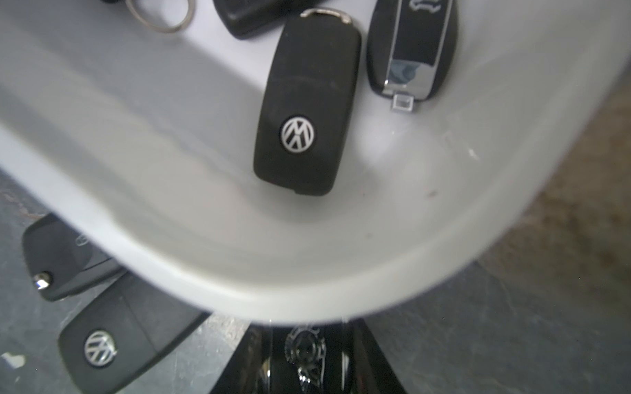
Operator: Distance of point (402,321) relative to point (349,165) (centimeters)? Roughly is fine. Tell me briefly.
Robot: That's roughly 7 cm.
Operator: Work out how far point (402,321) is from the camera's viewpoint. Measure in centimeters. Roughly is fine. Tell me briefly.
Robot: Roughly 10 cm from the viewpoint.
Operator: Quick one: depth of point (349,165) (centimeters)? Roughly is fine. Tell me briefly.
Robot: Roughly 10 cm.
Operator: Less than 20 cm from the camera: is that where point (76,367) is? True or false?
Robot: true
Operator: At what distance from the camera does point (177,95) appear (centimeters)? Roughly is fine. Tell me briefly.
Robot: Maybe 10 cm.
